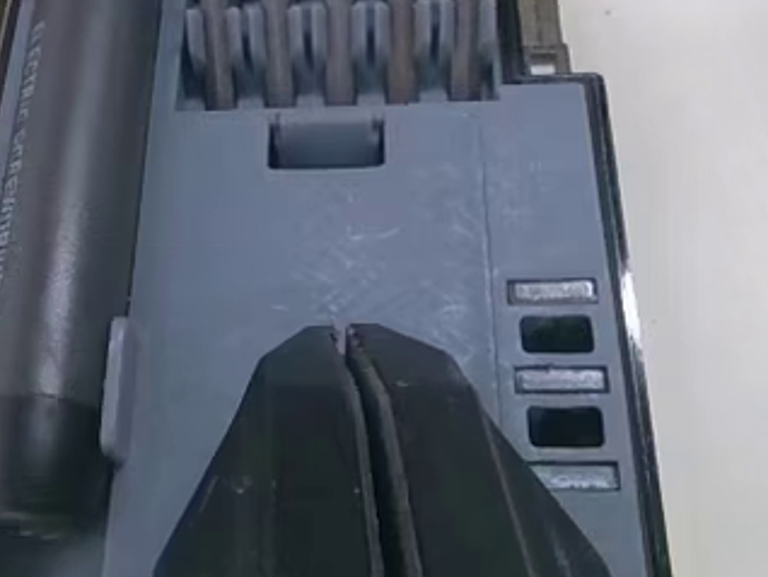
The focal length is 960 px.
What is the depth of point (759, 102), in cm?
12.7
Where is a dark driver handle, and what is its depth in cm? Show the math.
Position in the image: (59, 160)
Opposite edges: (29, 110), (146, 125)
Apparent span = sqrt((146 - 29)**2 + (125 - 110)**2) = 118 px
Physical span ~ 1.4 cm
Depth = focal length * physical span / apparent span = 960 * 1.4 / 118 = 11.4 cm
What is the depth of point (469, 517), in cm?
6.5
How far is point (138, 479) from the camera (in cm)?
10.0
